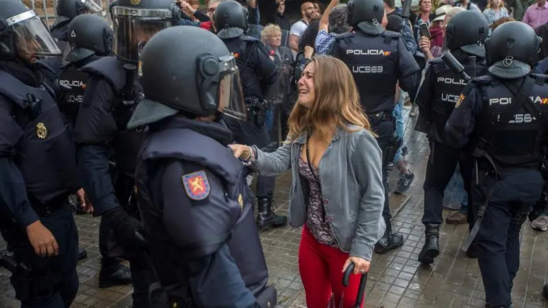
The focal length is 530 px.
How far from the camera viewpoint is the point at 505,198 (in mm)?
3854

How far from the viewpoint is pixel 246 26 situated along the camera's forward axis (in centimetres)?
570

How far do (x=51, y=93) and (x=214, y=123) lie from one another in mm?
2116

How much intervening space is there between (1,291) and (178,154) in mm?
3560

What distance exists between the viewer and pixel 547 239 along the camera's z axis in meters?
5.39

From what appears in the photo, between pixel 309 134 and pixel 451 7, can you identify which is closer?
pixel 309 134

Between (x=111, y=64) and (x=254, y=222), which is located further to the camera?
(x=111, y=64)

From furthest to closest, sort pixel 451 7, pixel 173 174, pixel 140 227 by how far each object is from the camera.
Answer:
pixel 451 7 > pixel 140 227 > pixel 173 174

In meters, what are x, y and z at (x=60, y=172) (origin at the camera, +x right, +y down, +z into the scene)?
(-1.42, 0.13, 3.53)

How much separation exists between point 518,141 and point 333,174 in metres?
1.69

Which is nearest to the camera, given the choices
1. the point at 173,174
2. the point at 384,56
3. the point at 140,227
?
the point at 173,174

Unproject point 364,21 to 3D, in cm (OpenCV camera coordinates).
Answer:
(88, -128, 513)

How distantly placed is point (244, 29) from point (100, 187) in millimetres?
2946

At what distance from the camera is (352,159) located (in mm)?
2961

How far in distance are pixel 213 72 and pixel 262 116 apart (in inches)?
145

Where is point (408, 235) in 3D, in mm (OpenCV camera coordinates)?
(1399, 851, 5516)

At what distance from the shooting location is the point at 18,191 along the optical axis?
3090 millimetres

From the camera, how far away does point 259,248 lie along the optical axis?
2.29 m

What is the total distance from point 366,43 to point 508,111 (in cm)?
166

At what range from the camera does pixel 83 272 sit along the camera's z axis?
4969 millimetres

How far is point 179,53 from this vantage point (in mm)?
2145

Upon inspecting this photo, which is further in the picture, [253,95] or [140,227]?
[253,95]

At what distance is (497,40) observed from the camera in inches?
152
